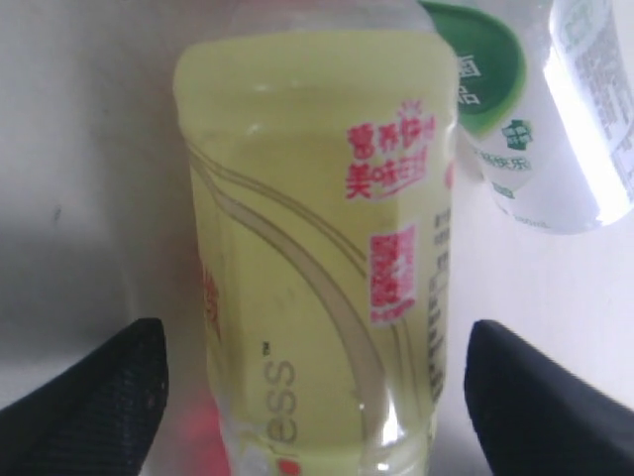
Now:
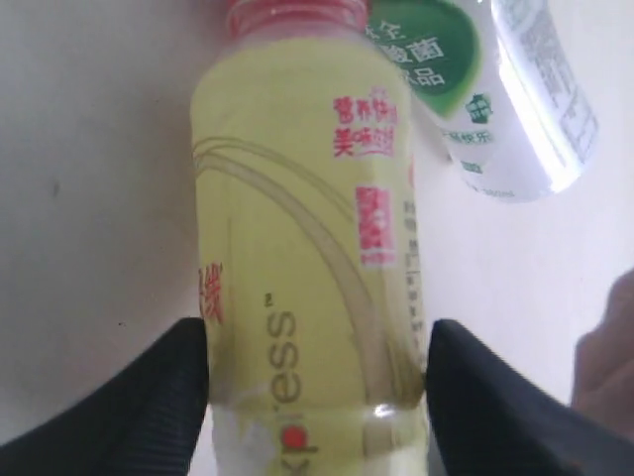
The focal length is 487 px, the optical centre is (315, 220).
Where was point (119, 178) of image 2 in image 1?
[137, 200]
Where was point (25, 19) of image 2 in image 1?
[36, 14]
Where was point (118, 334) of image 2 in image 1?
hidden
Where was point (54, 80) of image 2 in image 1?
[68, 88]
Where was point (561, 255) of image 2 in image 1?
[592, 280]
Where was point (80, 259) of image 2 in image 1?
[89, 293]
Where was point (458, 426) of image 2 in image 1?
on the gripper
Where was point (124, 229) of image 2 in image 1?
[140, 259]
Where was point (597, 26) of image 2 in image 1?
out of view
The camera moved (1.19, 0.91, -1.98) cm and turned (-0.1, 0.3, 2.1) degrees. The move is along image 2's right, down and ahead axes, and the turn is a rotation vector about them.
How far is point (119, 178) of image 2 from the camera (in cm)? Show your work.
In image 1: (137, 200)
Lens distortion: small
With the camera's turn undone = (137, 200) rotated by (0.1, -0.3, -2.1) degrees = (133, 206)
Shift in y = 206 - 178 = 28 px
Pixels from centre = 206 - 220 = -14 px
Depth = (focal length * move down - pixels from centre * move ahead) / shift = (487 * 0.91 - (-14) * (-1.98)) / 28 = (443.17 - 27.72) / 28 = 415.45 / 28 = 14.8 cm
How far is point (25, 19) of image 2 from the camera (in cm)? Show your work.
In image 1: (36, 14)
Lens distortion: small
With the camera's turn undone = (36, 14) rotated by (0.1, -0.3, -2.1) degrees = (25, 23)
Shift in y = 23 - 19 = 4 px, too small to triangulate
Depth by eye: about 12.5 cm
